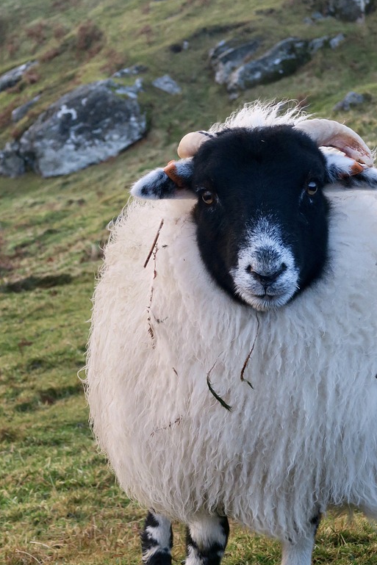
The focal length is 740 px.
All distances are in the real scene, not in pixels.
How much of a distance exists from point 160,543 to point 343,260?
273 cm

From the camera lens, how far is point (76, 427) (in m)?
9.32

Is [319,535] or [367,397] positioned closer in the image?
[367,397]

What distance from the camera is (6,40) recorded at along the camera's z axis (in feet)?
114

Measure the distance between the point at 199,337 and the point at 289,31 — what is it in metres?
22.2

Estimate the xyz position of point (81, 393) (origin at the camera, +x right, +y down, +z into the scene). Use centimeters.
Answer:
(-152, 159, 1066)

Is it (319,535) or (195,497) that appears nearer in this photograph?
(195,497)

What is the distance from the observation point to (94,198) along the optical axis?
70.0 ft

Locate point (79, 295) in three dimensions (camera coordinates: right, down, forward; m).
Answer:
(-2.10, 0.26, 14.41)

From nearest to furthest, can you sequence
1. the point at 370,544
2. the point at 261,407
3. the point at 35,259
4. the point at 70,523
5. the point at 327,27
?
the point at 261,407, the point at 370,544, the point at 70,523, the point at 35,259, the point at 327,27

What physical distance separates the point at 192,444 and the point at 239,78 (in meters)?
20.7

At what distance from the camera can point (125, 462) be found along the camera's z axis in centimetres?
481

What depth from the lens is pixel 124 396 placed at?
4597 mm

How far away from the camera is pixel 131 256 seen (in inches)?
200

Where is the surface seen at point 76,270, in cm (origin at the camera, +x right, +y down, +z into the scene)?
(-235, -26, 1566)

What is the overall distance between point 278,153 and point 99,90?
2154cm

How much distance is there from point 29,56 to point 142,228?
29.6 m

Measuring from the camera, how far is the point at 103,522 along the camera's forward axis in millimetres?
6812

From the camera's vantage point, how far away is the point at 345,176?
173 inches

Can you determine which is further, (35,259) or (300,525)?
(35,259)

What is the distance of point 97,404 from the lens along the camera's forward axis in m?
5.38

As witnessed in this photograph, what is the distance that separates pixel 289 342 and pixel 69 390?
7105 mm

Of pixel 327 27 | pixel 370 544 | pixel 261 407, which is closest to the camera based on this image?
pixel 261 407
